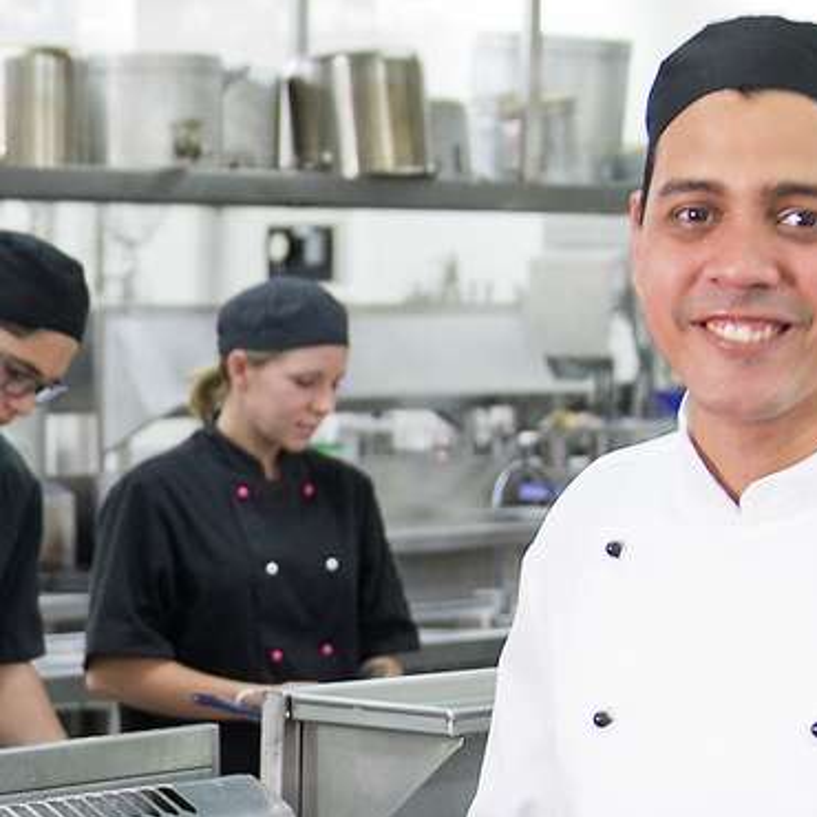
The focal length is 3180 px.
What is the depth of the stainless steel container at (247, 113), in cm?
679.3
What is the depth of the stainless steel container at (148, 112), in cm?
660.9
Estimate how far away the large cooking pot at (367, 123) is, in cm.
687.9
